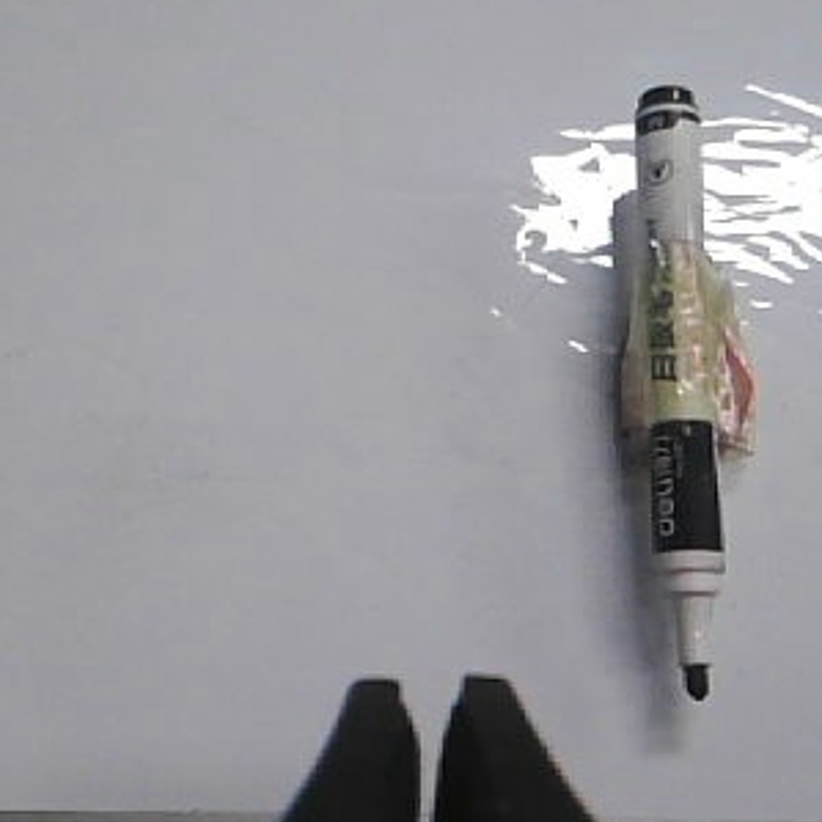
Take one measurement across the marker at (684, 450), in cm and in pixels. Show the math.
True size ≈ 13.4 cm
Opposite edges: (671, 86), (694, 696)
Size in pixels = √((694 − 671)² + (696 − 86)²) = 610 px
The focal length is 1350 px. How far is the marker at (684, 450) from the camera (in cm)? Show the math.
Distance from the camera = focal length × true size ÷ size in pixels = 1350 × 13.4 ÷ 610 = 29.7 cm
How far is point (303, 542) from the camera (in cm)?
30.1
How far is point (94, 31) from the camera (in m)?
0.347
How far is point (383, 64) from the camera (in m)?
0.345
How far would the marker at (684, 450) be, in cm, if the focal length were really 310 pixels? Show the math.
Distance from the camera = focal length × true size ÷ size in pixels = 310 × 13.4 ÷ 610 = 6.8 cm
